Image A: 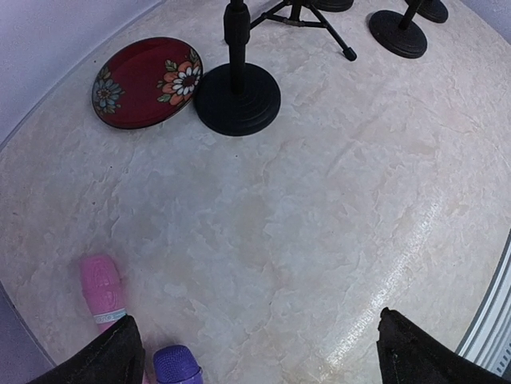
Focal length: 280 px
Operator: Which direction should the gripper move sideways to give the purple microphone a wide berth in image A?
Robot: Right.
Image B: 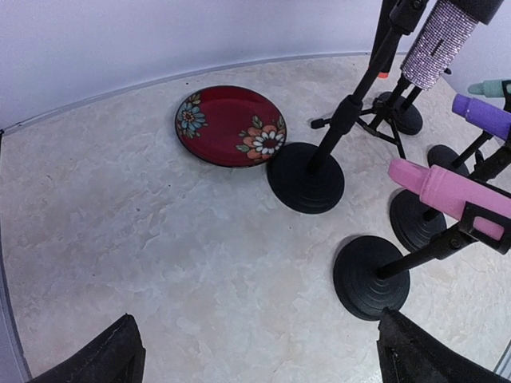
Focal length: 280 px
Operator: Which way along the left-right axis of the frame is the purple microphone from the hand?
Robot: Right.
